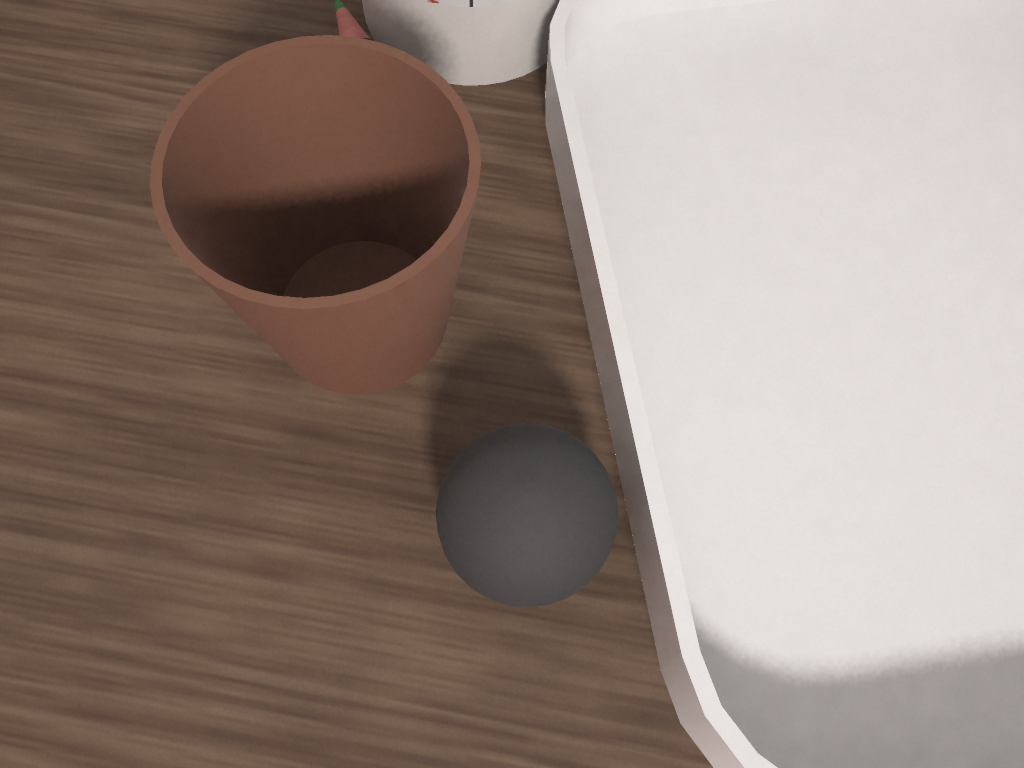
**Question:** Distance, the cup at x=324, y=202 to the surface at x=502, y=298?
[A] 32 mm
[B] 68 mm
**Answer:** [B]

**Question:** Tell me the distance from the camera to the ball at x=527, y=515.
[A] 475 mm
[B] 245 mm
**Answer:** [B]

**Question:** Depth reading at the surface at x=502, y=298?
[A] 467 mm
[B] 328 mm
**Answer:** [B]

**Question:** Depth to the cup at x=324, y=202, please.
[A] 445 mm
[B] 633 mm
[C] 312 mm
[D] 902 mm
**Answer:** [C]

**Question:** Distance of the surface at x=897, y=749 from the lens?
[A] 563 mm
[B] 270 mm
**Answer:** [B]

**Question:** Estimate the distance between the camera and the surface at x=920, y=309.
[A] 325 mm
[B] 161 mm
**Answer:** [A]

